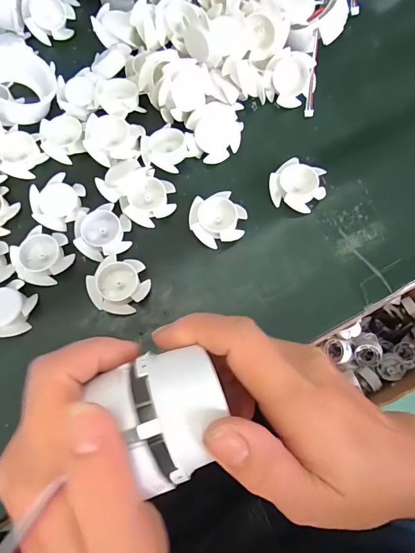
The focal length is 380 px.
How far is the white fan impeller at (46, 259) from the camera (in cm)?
27.3
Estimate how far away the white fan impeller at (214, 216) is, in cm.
28.1
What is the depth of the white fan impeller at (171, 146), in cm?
29.3
